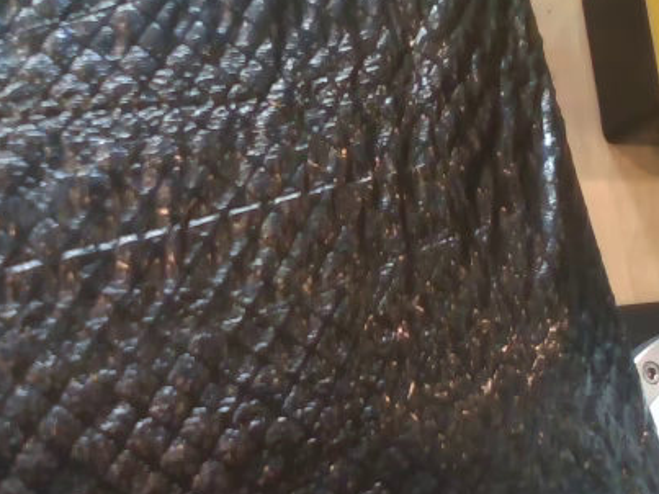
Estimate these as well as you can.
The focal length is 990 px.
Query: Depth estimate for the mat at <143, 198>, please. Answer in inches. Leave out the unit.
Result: 9.3
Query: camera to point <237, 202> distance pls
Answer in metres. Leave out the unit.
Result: 0.246
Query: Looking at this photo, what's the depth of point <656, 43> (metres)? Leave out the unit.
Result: 0.387
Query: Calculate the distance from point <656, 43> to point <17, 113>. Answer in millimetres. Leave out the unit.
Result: 252
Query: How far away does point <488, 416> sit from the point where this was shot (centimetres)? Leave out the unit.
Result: 25.1
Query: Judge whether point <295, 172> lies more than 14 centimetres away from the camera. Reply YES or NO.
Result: YES
